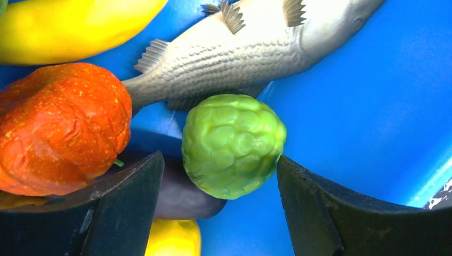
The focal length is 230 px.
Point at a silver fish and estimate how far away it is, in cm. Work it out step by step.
Position in the image: (259, 40)
Opposite edges: (136, 68), (362, 25)
Size in the image = sqrt((362 - 136)^2 + (68 - 25)^2) = 230 px
Real size: about 14.4 cm
Distance from the camera = focal length * real size / size in the image = 230 * 14.4 / 230 = 14.4 cm
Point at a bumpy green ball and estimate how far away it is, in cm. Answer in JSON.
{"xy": [234, 133], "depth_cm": 13.3}
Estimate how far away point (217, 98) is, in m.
0.147
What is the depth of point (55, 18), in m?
0.115
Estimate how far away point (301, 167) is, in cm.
11.4
